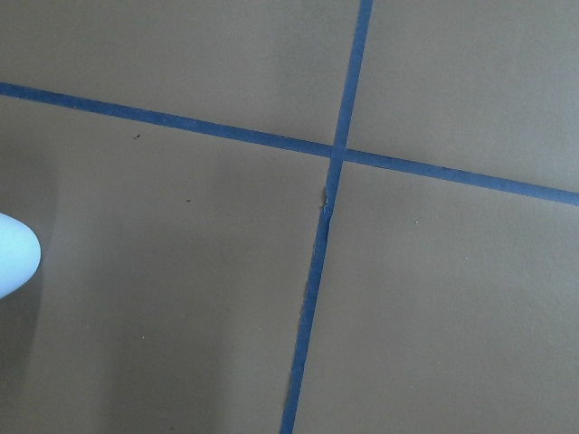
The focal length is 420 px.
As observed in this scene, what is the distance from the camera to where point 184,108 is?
335 millimetres

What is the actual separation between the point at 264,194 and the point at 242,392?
157 millimetres

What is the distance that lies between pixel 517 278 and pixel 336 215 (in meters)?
0.156

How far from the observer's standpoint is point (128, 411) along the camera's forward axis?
32.5 cm

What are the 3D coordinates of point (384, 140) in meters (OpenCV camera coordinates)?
(0.076, -0.061, 0.341)

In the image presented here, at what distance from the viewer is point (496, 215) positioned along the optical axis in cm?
34.3

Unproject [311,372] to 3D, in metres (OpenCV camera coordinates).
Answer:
(0.017, 0.124, 0.332)

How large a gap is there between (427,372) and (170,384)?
204 millimetres

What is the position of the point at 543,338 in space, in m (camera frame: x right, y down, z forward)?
(0.207, 0.101, 0.341)

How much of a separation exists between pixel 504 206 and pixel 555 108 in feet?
0.310

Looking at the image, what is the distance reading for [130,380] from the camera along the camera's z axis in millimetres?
326

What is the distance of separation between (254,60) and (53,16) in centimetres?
16.4

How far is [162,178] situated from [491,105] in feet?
0.903

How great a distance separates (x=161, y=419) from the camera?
326mm

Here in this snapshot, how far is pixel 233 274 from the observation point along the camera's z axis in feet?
1.089

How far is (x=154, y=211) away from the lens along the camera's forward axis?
0.331 metres

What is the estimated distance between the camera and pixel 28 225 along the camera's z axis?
1.069 feet

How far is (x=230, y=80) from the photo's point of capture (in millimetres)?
337
